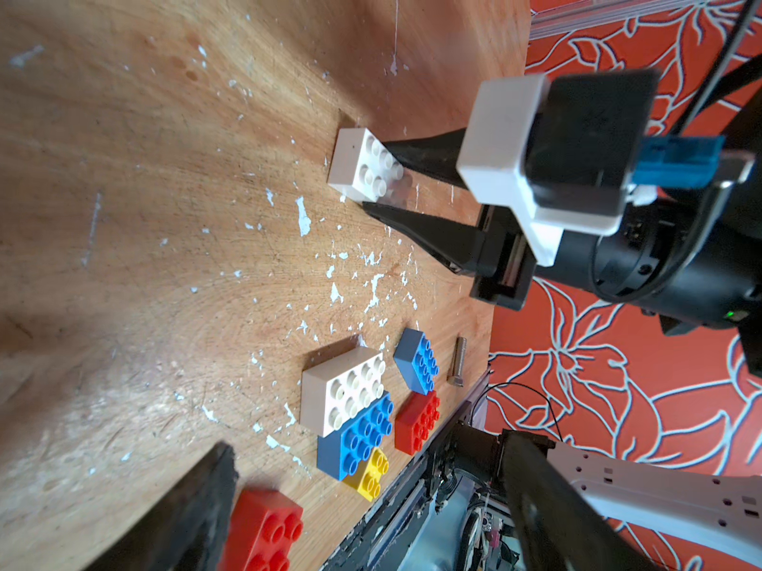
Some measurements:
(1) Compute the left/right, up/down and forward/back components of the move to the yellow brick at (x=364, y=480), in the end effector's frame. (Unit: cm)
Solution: In the end effector's frame, the offset from the fingertips to the yellow brick at (x=364, y=480) is 0.4 cm to the right, 13.5 cm down and 7.9 cm forward.
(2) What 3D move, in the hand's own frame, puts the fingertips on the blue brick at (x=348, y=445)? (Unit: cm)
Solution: The TCP reaches the blue brick at (x=348, y=445) after a tool-frame translation of 0.6 cm to the left, 8.7 cm down and 6.9 cm forward.
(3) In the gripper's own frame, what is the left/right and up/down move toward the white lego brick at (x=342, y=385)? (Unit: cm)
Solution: Move 0.9 cm to the left and 4.9 cm down.
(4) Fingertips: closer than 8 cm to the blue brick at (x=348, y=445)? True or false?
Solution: false
